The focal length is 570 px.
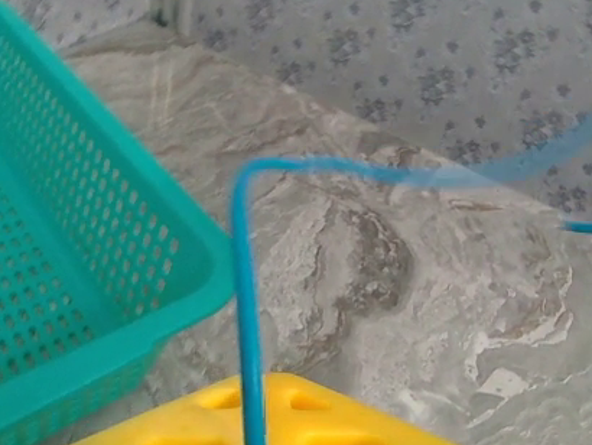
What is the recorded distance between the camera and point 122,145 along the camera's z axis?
12.22 inches

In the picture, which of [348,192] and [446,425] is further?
[348,192]

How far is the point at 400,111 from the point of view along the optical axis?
2.169ft

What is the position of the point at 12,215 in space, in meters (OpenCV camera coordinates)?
(-0.201, -0.004, 0.388)

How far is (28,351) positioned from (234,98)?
1.116 feet

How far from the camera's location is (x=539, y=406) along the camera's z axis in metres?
0.374

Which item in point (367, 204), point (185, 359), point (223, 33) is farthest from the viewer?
point (223, 33)

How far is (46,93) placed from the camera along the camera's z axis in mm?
359

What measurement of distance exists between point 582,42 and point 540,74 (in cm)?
4.6

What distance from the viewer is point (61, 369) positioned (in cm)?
20.4

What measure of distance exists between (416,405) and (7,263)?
27.6 centimetres

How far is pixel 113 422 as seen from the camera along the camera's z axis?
302mm

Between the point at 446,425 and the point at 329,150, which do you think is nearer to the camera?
the point at 446,425

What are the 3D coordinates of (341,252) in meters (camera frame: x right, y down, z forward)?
(0.034, 0.022, 0.440)

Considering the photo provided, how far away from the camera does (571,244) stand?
510mm

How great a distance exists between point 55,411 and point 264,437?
219 mm

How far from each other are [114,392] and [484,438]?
0.216m

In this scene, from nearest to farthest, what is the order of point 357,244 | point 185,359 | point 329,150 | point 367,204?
1. point 185,359
2. point 357,244
3. point 367,204
4. point 329,150

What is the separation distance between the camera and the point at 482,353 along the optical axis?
1.299ft

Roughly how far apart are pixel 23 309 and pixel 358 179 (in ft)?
0.980

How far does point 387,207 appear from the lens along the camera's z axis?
49.4 centimetres

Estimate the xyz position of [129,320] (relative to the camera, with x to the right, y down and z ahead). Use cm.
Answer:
(-9.8, 5.7, 32.9)

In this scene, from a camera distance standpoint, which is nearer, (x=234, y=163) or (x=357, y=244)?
(x=357, y=244)
